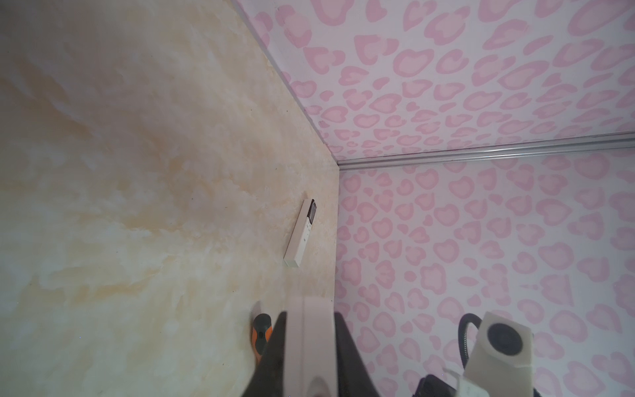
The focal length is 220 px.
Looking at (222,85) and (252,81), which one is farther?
(252,81)

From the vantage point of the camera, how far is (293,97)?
1.677 ft

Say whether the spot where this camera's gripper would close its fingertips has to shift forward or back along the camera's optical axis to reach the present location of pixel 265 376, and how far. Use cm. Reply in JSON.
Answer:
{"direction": "back", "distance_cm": 3.2}

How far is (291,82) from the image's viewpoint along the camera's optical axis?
50.3 cm

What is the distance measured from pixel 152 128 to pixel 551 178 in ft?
3.194

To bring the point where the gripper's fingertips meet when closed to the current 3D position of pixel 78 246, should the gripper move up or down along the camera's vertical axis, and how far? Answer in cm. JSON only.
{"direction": "up", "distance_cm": 1.9}

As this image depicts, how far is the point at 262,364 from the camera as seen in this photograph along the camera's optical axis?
66 millimetres

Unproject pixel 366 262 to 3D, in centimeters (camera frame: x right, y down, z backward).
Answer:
(20.8, 21.6, -80.3)

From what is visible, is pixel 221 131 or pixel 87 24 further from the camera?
pixel 221 131

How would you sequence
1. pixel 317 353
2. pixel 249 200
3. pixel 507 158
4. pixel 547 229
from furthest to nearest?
pixel 507 158 > pixel 547 229 > pixel 249 200 > pixel 317 353

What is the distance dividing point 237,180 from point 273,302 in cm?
21.4

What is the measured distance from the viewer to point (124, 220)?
0.606ft

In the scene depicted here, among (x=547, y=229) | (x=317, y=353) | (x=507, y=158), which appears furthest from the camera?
(x=507, y=158)

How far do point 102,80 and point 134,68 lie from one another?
0.102 ft

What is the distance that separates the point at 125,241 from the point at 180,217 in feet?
0.170

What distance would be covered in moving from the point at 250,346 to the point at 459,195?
74.6 centimetres

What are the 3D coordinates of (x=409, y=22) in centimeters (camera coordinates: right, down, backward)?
(16.6, -27.2, -36.6)

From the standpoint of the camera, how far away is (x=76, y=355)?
0.511 ft

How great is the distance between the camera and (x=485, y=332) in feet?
0.644

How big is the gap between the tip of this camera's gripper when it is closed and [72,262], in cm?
17.6

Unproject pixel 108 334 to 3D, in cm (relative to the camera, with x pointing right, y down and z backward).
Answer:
(-15.6, 9.9, -17.2)

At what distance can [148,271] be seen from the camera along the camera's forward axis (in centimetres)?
20.0

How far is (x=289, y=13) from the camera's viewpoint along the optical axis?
14.29 inches

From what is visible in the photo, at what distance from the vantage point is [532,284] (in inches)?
24.66

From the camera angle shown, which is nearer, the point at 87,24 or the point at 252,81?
the point at 87,24

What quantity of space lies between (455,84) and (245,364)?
638mm

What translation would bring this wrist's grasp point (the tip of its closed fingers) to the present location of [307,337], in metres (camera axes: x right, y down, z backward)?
(0.000, -0.012, 0.028)
